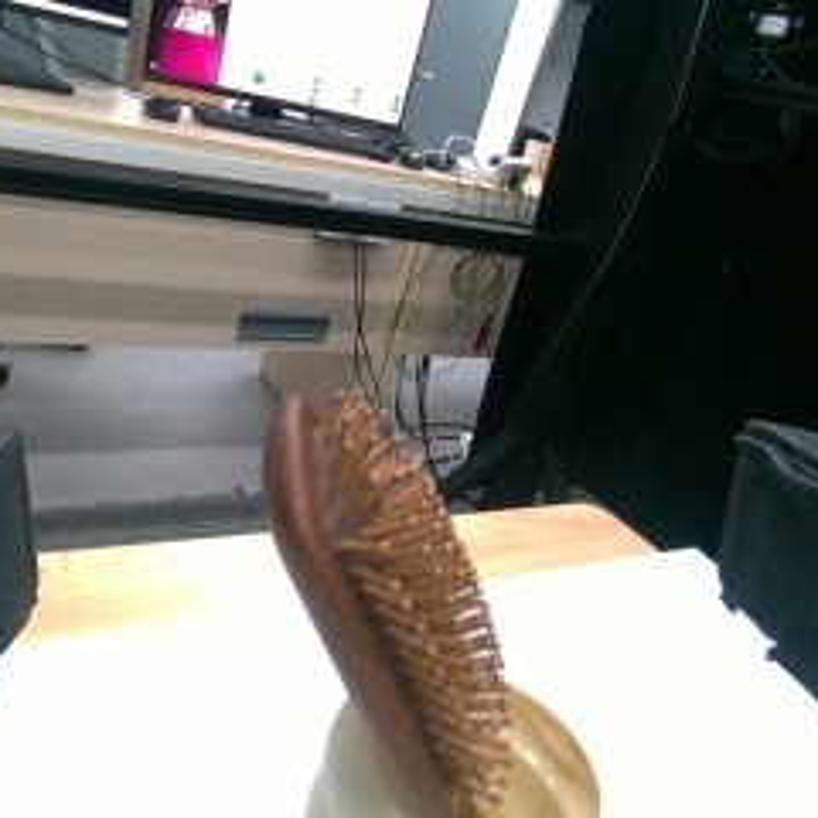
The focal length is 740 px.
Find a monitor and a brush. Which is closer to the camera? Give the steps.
Monitor: pixel (311, 59), depth ≈ 163.3 cm
Brush: pixel (373, 553), depth ≈ 17.2 cm
Comparison: 17.2 < 163.3
Answer: brush
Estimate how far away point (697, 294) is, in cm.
142.9
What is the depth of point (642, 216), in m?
1.332
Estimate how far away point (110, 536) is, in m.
1.431
